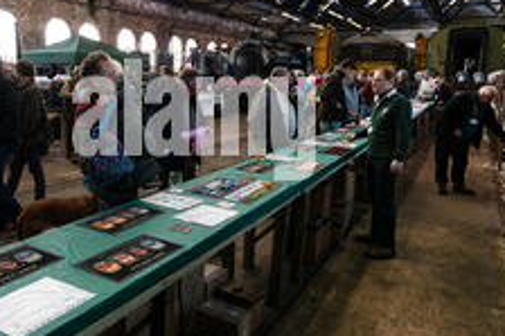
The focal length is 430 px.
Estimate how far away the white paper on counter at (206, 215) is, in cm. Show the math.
Edge pixels: (174, 218), (239, 212)
Physical size ≈ 35.8 cm
Size in pixels = √((239 − 174)² + (218 − 212)²) = 65 px
Distance from the camera = focal length × physical size ÷ size in pixels = 430 × 35.8 ÷ 65 = 236.8 cm
